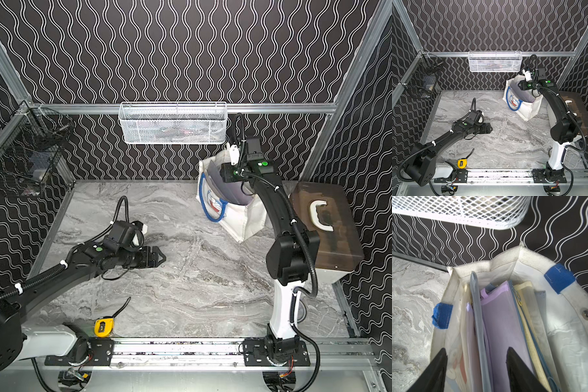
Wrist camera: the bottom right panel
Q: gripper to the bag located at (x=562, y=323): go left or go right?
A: Looks like right.
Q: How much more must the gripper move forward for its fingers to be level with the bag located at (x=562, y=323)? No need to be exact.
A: About 3 in.
